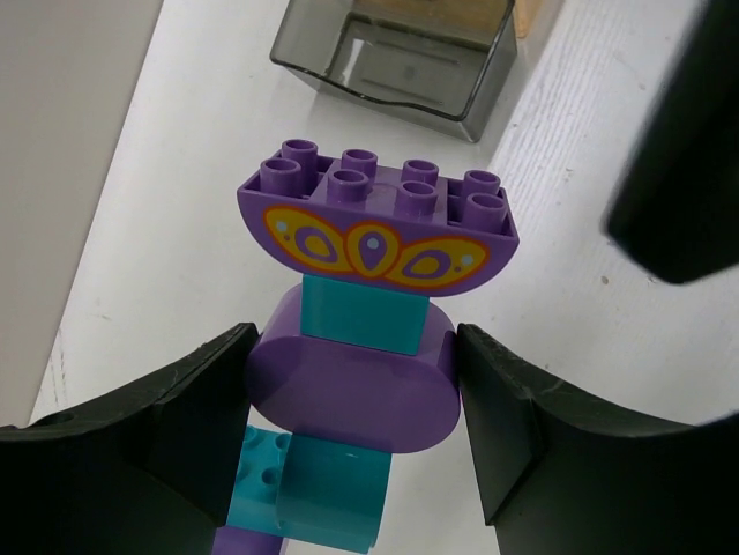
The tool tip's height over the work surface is 20.1 cm.
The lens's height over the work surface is 33.7 cm.
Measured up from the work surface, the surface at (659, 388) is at 0.0 cm.
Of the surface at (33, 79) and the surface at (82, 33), the surface at (33, 79) is higher.
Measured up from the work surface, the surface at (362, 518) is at 21.5 cm.
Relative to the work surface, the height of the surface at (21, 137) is 8.5 cm.
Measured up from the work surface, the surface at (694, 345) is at 0.0 cm.
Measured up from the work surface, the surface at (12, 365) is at 3.2 cm.
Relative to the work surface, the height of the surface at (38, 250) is 4.2 cm.
